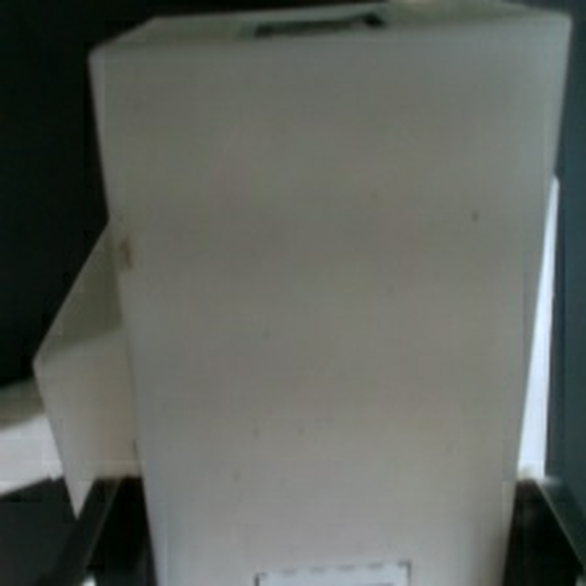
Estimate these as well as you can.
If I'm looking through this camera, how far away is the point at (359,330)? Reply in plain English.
The point at (359,330) sits about 0.065 m away.
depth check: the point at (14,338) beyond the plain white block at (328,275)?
Yes
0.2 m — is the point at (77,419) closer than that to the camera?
Yes
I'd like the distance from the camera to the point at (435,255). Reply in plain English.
It's 0.063 m away.
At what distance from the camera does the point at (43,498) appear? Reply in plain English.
Depth: 0.254 m.
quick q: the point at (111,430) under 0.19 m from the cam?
Yes
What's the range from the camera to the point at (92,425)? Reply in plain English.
0.107 m.
